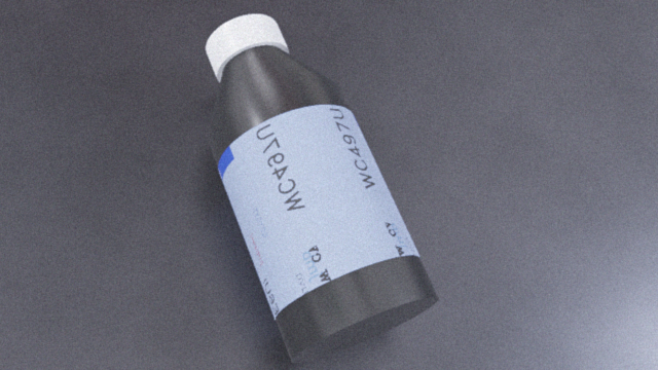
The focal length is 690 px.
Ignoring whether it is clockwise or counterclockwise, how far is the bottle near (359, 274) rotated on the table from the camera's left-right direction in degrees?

67

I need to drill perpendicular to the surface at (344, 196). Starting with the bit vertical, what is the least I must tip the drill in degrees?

5

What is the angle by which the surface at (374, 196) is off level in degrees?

31

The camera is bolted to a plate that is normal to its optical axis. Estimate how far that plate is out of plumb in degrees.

62

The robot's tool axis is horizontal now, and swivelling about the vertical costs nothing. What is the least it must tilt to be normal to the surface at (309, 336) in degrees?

33

